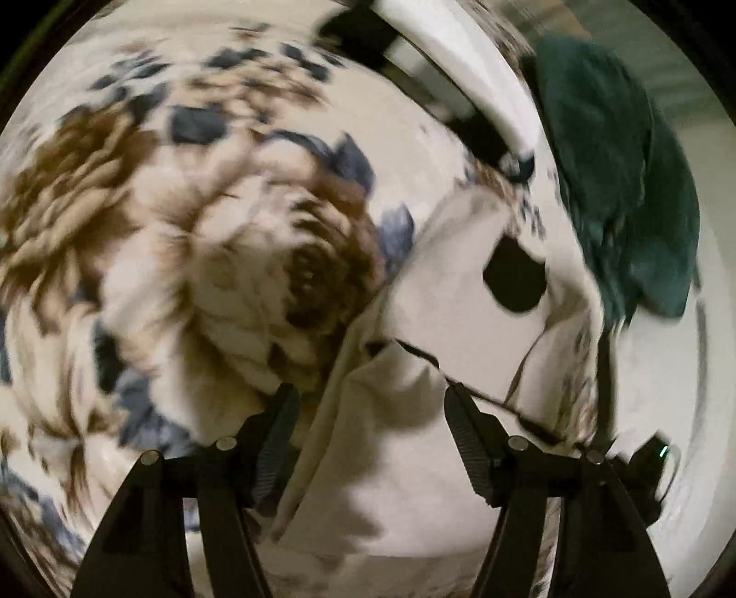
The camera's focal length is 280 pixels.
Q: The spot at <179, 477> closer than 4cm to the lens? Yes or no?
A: no
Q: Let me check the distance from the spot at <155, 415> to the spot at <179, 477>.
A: 8.4cm
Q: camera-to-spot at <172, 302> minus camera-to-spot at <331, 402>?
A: -4.4cm
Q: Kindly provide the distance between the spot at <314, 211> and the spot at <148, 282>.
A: 11.6cm
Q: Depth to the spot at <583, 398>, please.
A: 39.8cm
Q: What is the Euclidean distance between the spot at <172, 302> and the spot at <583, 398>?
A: 60.2cm
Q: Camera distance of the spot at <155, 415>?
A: 11.2cm
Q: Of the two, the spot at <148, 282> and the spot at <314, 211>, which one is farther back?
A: the spot at <314, 211>
